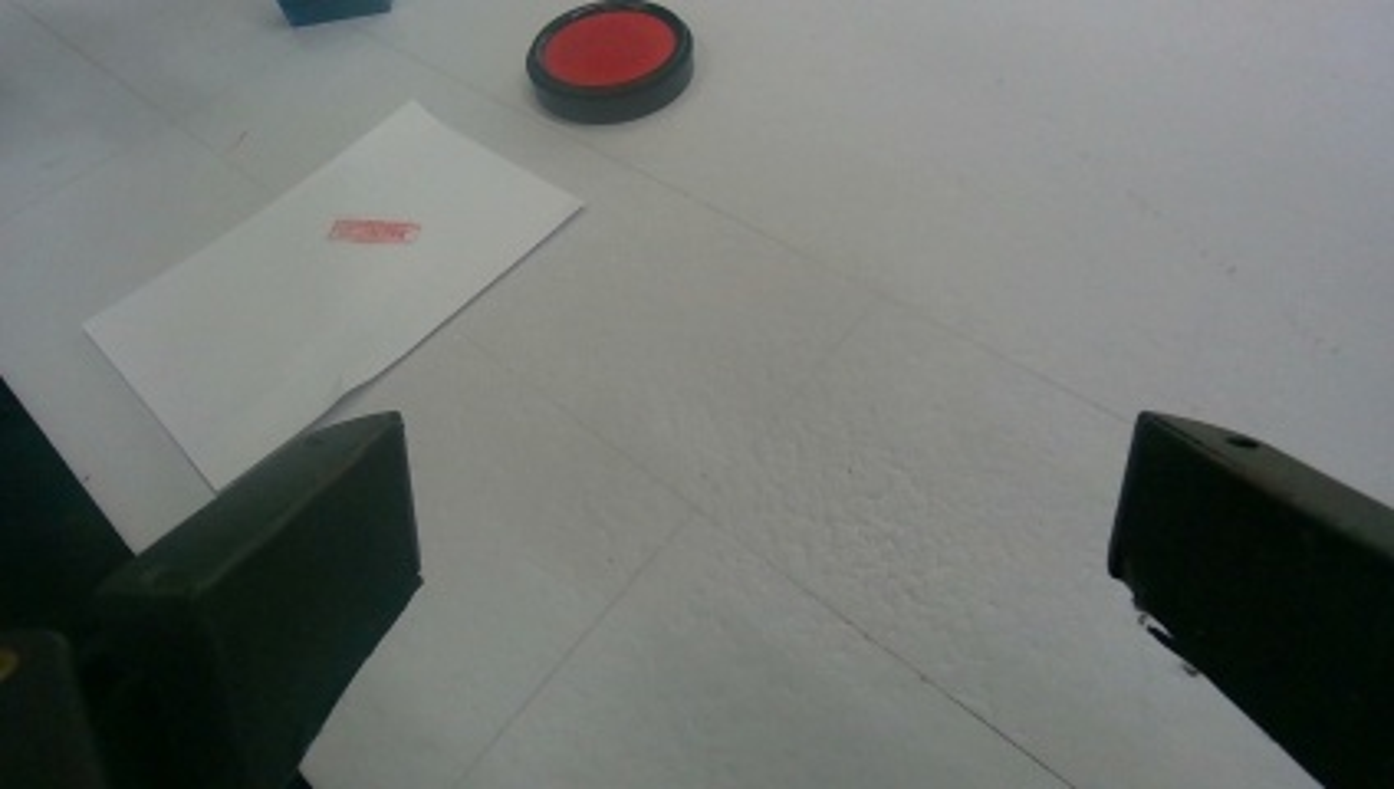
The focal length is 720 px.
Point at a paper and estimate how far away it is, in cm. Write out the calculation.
Position in the image: (284, 317)
Edges: (151, 407), (494, 157)
Size in the image = sqrt((494 - 151)^2 + (407 - 157)^2) = 424 px
Real size: about 14.5 cm
Depth = focal length * real size / size in the image = 720 * 14.5 / 424 = 24.6 cm
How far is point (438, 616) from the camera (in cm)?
18.3
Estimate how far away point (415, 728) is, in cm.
16.9
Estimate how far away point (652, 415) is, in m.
0.21
